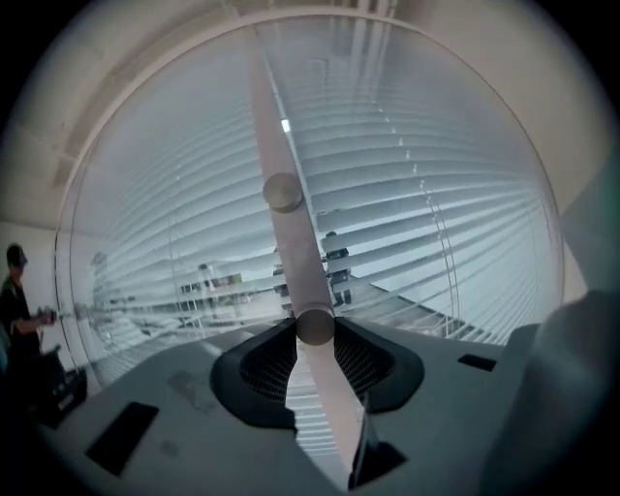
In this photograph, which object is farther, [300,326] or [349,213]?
[349,213]

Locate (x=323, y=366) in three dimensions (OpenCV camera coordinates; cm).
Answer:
(1.0, 10.7, 10.9)

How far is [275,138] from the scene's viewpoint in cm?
13.2

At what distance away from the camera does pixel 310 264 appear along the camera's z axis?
12.0cm

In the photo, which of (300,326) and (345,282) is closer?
(300,326)

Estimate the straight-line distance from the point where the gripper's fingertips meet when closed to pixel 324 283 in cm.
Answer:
2.5

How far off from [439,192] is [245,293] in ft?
0.88

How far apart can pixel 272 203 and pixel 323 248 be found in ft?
0.21

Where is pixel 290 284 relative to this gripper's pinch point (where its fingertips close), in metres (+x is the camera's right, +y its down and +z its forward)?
(-0.026, -0.022, 0.008)

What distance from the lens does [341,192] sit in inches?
5.92

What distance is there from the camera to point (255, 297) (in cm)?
14.6

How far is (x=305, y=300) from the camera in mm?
116

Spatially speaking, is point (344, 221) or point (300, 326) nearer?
point (300, 326)

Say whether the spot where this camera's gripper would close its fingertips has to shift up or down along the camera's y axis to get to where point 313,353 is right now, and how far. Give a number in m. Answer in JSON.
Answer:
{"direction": "down", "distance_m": 0.038}

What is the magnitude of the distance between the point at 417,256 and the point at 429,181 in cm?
10.1

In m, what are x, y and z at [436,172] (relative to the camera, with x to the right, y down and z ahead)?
(0.169, -0.100, 0.151)

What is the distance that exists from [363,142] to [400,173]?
2.34 inches

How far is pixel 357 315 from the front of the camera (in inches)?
5.53

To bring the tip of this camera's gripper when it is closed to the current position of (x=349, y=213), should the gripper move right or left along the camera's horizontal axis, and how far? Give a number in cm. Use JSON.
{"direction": "right", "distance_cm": 3.1}

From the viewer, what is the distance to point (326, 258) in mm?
146

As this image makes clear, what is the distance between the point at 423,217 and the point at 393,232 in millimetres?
48

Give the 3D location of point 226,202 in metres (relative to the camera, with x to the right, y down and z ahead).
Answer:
(-0.099, -0.051, 0.152)

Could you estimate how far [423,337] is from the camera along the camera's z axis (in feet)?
0.17

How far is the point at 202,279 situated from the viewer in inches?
5.83
